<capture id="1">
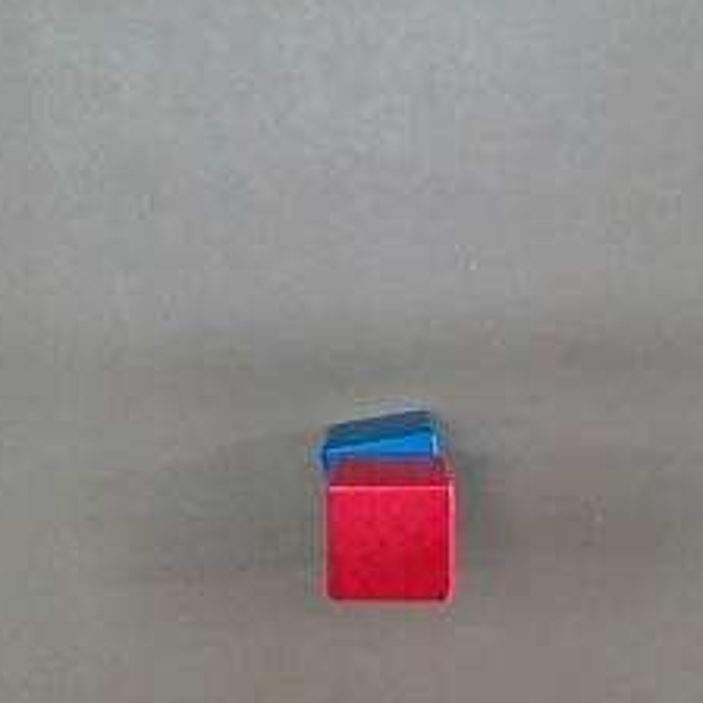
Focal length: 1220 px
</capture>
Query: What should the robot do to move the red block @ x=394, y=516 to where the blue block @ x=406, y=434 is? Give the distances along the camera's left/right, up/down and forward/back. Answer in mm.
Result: 7 millimetres to the right, then 31 millimetres up, then 54 millimetres forward
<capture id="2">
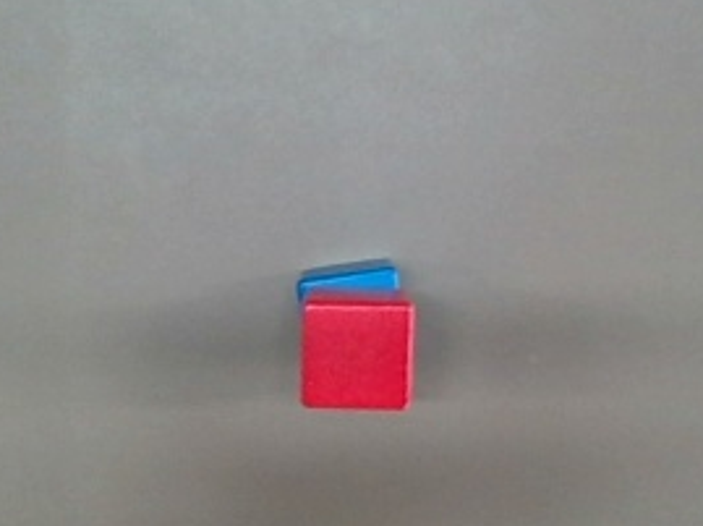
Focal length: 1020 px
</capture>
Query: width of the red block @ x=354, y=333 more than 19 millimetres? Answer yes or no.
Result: yes
